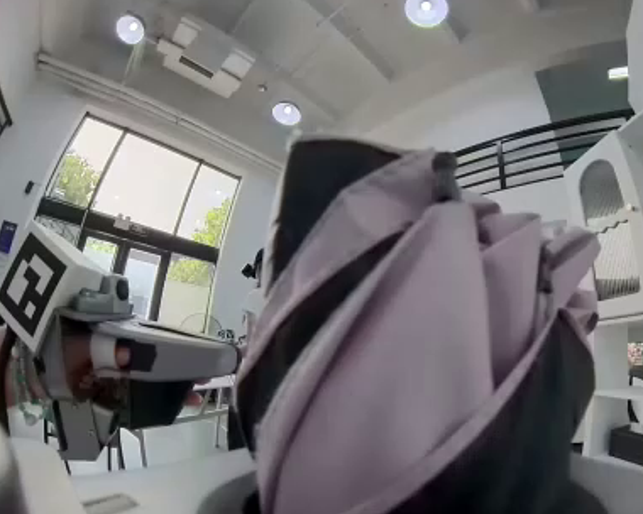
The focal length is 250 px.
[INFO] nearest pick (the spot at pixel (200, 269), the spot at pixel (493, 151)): The spot at pixel (493, 151)
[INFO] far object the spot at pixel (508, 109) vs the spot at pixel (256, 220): The spot at pixel (256, 220)
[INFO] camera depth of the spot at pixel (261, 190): 18 ft
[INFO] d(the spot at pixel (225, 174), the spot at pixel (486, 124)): 15 ft
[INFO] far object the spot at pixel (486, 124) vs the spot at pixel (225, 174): The spot at pixel (225, 174)
